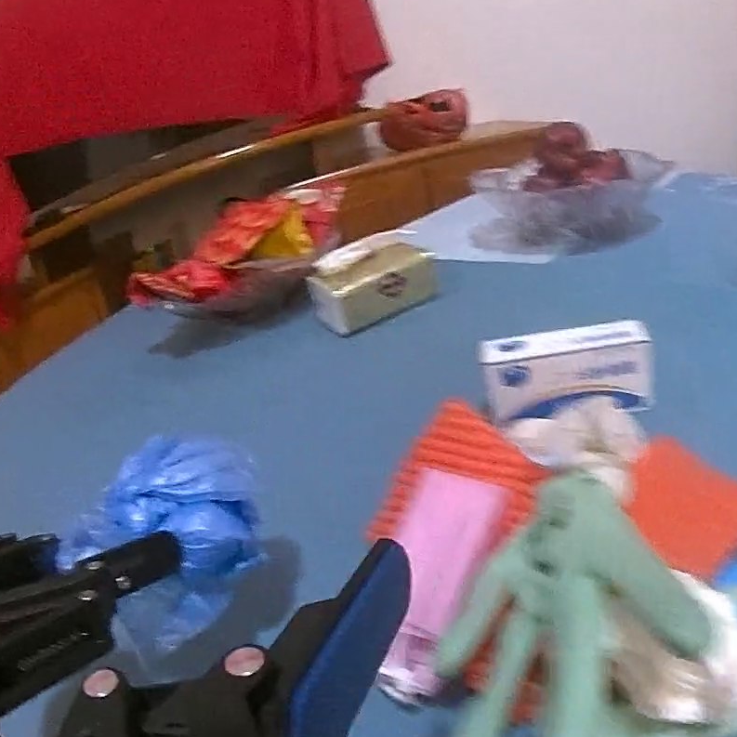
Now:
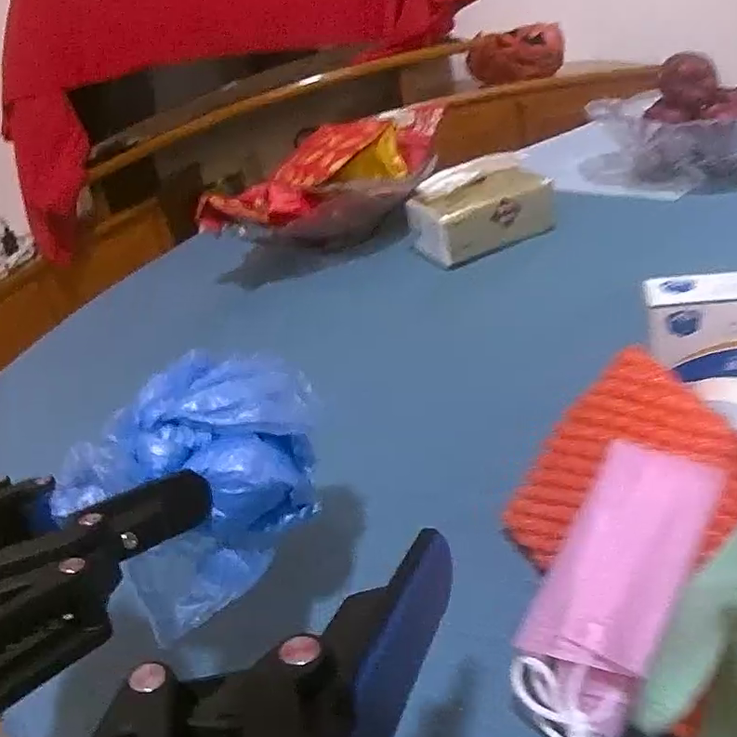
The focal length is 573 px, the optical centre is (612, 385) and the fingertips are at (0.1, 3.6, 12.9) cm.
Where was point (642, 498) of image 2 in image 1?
[443, 512]
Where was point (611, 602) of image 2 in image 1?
[423, 588]
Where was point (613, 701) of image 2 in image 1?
[428, 660]
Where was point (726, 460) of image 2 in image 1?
[514, 481]
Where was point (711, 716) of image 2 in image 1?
[488, 670]
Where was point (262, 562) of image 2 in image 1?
[221, 603]
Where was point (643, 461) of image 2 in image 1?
[445, 485]
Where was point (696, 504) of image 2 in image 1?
[484, 514]
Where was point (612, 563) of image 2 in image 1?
[424, 560]
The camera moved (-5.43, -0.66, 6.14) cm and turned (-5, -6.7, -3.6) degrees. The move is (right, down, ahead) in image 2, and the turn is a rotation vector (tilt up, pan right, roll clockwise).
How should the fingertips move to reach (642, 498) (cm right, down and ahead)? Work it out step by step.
In image 1: (443, 512)
Lens distortion: too large to triangulate
Estimated depth ≈ 16.8 cm
Right of the camera = (x - centre x) * depth / focal length = (642 - 612) * 16.8 / 573 = 0.9 cm
Down from the camera = (y - centre y) * depth / focal length = (498 - 385) * 16.8 / 573 = 3.3 cm
From the fingertips = (right, down, depth) - fingertips = (0.9, 3.3, 16.8) - (0.1, 3.6, 12.9) = (0.8, -0.3, 3.9) cm
Between the fingers? no
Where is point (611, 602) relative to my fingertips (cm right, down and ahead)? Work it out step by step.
In image 1: (423, 588)
Lens distortion: too large to triangulate
Estimated depth ≈ 15.4 cm
Right of the camera ≈ 0.0 cm
Down from the camera ≈ 6.2 cm
From the fingertips = (right, down, depth) - fingertips = (0.0, 6.2, 15.4) - (0.1, 3.6, 12.9) = (-0.1, 2.6, 2.5) cm
Between the fingers? no
